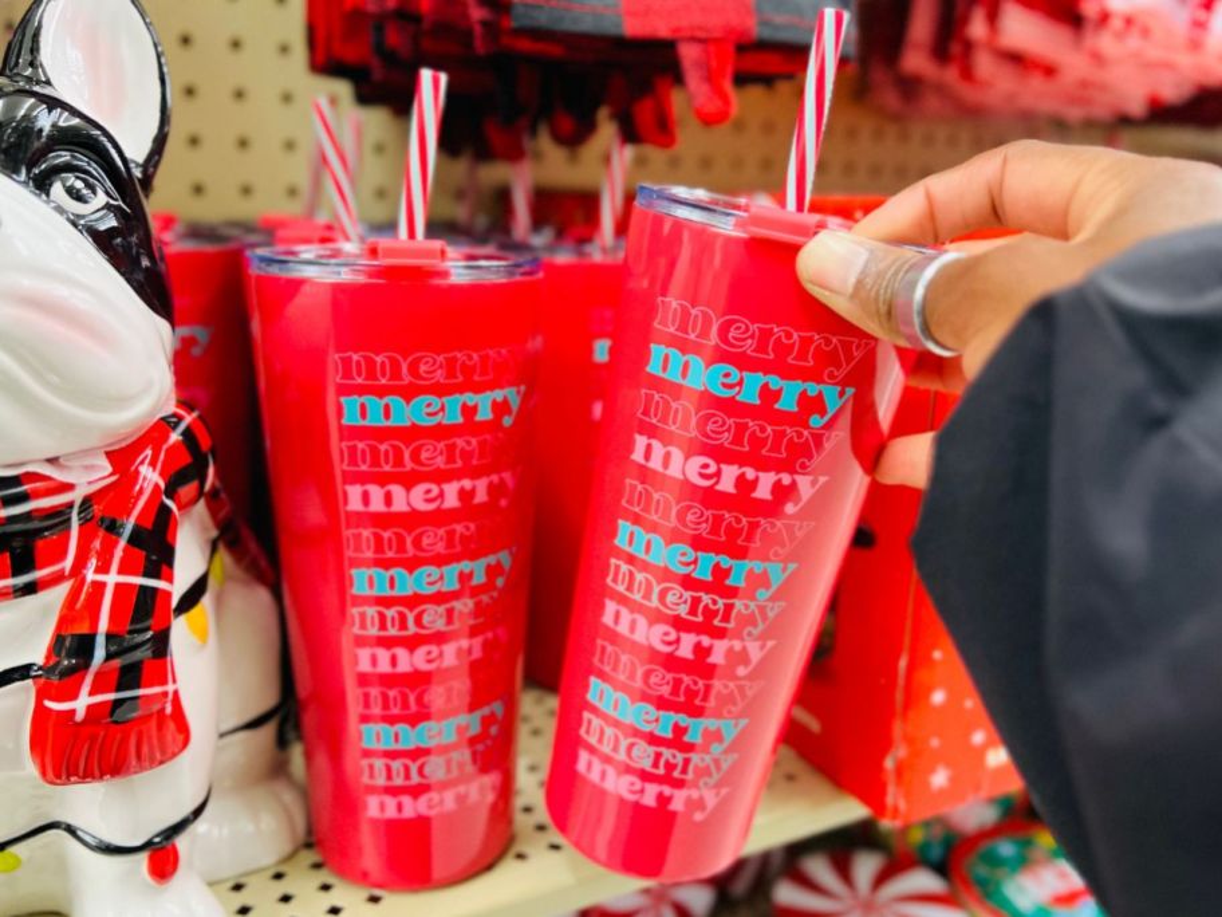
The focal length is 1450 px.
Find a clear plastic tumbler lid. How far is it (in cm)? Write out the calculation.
Pixel: (390, 266)
Endpoints: (248, 258), (537, 268)
Span in the image = √((537 - 248)² + (268 - 258)²) = 289 px
True span ≈ 8.4 cm
Depth = focal length · true span / span in the image = 1450 · 8.4 / 289 = 42.1 cm
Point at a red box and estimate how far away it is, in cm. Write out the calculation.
Pixel: (895, 672)
Endpoints: (907, 394), (907, 821)
Span in the image = 821 - 394 = 427 px
True span ≈ 15.8 cm
Depth = focal length · true span / span in the image = 1450 · 15.8 / 427 = 53.7 cm
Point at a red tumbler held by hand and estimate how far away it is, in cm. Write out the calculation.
Pixel: (708, 535)
Endpoints: (654, 878), (745, 203)
Span in the image = √((745 - 654)² + (878 - 203)²) = 681 px
True span ≈ 19.6 cm
Depth = focal length · true span / span in the image = 1450 · 19.6 / 681 = 41.7 cm
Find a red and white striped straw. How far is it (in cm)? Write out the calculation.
Pixel: (815, 106)
Endpoints: (793, 211), (834, 10)
Span in the image = √((834 - 793)² + (211 - 10)²) = 205 px
True span ≈ 5.7 cm
Depth = focal length · true span / span in the image = 1450 · 5.7 / 205 = 40.3 cm
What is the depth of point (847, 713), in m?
0.55
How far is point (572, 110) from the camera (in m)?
0.65
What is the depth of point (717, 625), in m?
0.42
